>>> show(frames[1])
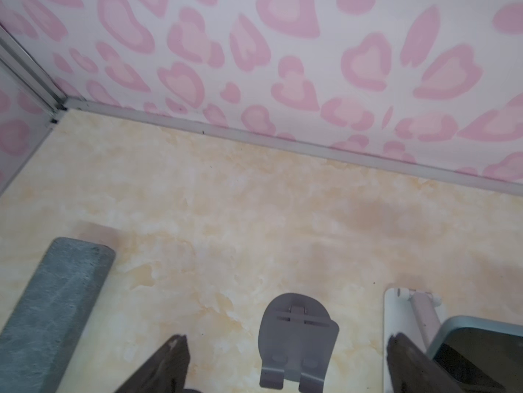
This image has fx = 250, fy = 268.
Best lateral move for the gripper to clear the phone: left.
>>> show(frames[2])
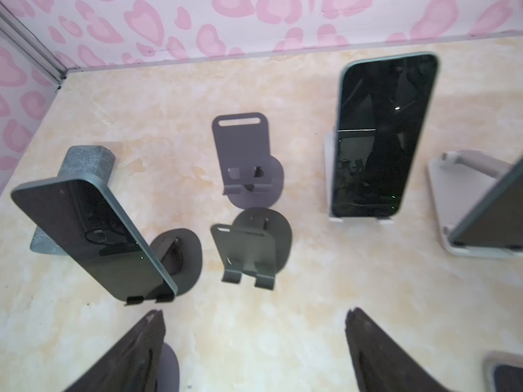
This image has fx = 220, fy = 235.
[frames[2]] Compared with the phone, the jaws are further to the left in the image.
